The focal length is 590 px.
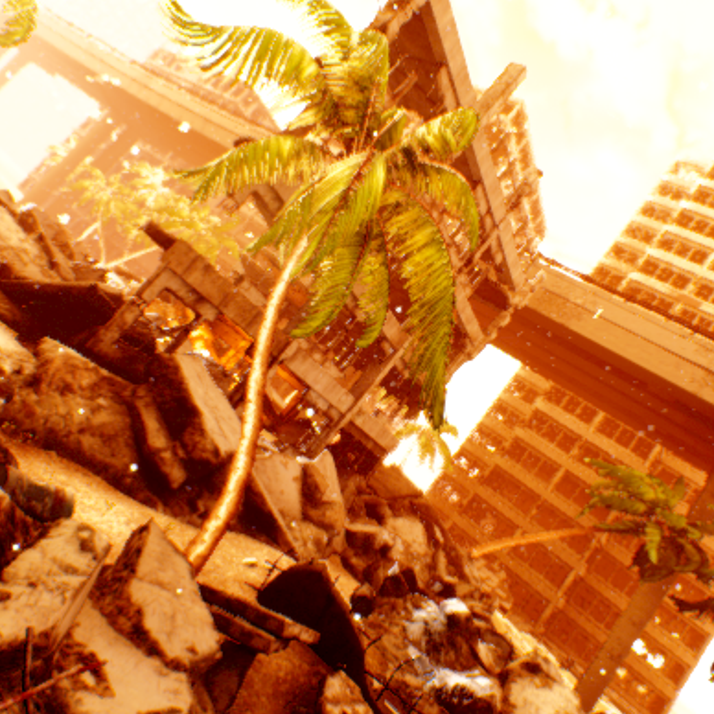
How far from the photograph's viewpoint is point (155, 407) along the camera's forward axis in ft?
41.6

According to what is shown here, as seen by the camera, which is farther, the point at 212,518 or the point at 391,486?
the point at 391,486

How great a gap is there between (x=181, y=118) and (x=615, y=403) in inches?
1883

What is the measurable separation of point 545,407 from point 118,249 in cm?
5906

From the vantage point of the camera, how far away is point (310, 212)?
7.92 m

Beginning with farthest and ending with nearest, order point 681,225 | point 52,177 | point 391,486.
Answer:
point 52,177, point 681,225, point 391,486

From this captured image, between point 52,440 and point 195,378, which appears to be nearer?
point 52,440

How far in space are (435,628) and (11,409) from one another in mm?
10072

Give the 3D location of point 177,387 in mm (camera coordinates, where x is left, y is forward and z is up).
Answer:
(3767, 12857, -592)

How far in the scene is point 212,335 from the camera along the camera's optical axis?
3098 cm

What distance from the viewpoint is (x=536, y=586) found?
148 ft

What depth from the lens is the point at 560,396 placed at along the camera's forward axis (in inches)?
2129

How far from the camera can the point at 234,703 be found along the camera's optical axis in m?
8.03

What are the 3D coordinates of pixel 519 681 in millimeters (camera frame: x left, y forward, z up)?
(-3746, 13594, -7329)

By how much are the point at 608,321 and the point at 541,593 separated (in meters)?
23.0

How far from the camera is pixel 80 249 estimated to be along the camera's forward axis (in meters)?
27.9

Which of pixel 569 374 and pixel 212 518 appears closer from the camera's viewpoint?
pixel 212 518

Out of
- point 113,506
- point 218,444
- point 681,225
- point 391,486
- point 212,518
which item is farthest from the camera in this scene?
point 681,225

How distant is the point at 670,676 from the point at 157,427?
57.1m

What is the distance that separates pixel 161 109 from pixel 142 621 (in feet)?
206

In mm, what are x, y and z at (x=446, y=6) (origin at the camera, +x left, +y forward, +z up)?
(-2348, 14731, 9175)

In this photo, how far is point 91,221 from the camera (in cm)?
7961

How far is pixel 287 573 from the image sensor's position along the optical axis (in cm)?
1031
